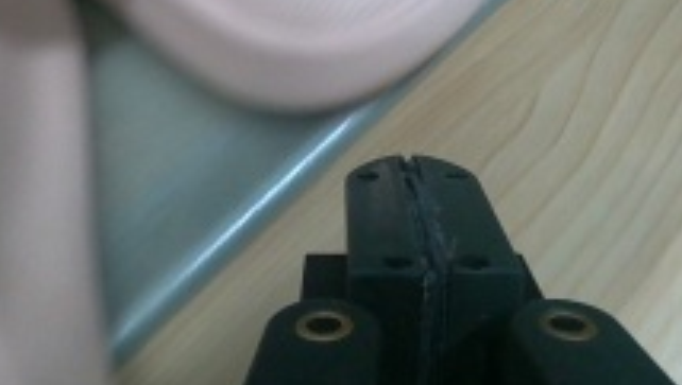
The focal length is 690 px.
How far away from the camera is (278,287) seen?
0.575 feet

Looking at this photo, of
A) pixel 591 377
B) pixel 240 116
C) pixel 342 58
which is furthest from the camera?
pixel 240 116

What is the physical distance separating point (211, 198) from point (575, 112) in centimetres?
10.2

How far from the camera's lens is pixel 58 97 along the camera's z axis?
16.7cm

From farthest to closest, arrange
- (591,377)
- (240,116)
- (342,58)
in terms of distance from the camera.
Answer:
(240,116)
(342,58)
(591,377)

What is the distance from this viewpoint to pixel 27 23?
179 millimetres

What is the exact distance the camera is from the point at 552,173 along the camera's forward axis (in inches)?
7.25

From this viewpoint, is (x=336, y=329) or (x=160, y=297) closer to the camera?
(x=336, y=329)

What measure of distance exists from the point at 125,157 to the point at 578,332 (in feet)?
0.49

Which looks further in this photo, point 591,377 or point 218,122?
point 218,122

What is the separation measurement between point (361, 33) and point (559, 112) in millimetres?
62

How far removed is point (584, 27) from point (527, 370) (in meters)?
0.16

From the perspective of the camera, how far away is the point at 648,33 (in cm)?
20.2

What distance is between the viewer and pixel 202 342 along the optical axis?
0.561 feet

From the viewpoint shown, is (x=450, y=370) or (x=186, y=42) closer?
(x=450, y=370)

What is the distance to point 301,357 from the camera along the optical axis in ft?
0.22

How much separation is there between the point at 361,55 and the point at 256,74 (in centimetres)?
2.7

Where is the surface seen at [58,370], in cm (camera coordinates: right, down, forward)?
(-6.2, 3.9, 15.1)

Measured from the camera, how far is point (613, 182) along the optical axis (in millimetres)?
181

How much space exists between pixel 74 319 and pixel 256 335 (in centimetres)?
4.3

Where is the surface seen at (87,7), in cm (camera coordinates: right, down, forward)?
(-8.1, -5.9, 22.0)

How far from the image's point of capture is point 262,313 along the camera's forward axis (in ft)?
0.57

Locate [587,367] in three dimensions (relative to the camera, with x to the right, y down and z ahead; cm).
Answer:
(2.3, 1.7, 6.5)
